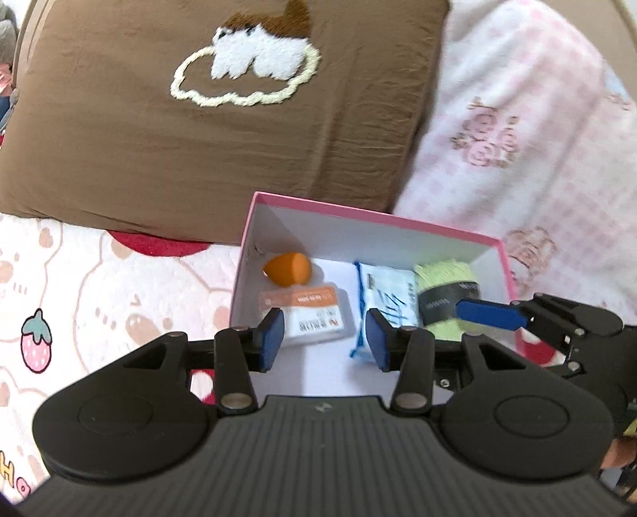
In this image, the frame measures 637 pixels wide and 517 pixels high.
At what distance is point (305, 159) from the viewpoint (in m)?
0.272

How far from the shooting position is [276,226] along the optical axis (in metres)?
0.300

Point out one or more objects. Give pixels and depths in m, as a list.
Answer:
- printed bed sheet [80,286]: 0.270 m

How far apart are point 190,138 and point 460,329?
0.342m

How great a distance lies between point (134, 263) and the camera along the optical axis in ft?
0.987

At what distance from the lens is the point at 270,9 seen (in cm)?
21.8

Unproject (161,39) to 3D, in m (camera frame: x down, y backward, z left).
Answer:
(-0.231, -0.236, 0.180)

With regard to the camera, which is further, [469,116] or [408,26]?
[469,116]

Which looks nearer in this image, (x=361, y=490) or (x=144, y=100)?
(x=361, y=490)

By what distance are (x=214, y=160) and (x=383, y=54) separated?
193mm

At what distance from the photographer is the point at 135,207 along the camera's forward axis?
289 mm

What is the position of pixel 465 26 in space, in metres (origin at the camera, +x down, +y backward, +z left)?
(-0.227, -0.218, -0.149)

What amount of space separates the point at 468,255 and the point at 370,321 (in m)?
0.255

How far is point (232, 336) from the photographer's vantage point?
9.6 centimetres

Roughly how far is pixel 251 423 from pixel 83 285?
353 mm

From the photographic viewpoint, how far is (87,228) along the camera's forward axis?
0.301 meters

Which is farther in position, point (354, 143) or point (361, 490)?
point (354, 143)

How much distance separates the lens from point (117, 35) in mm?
230
